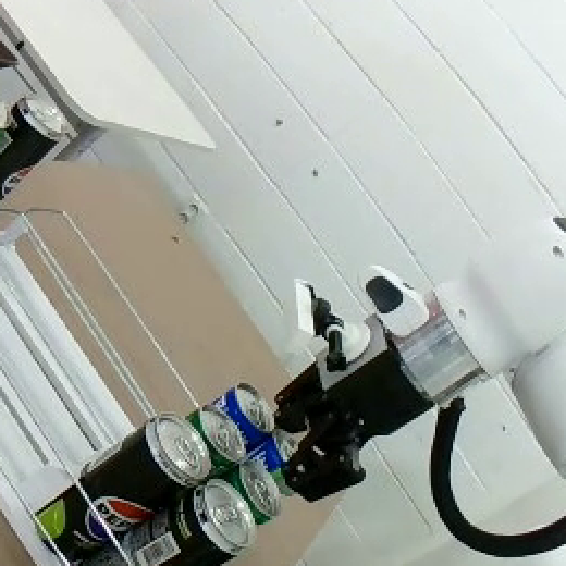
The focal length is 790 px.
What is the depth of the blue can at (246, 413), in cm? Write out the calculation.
Real size ~ 5.2 cm
Opposite edges: (227, 393), (269, 437)
Apparent size = sqrt((269 - 227)**2 + (437 - 393)**2) = 61 px
Depth = focal length * real size / apparent size = 790 * 5.2 / 61 = 67.3 cm
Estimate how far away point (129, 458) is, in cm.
53.4
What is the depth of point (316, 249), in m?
2.126
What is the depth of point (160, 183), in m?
2.277
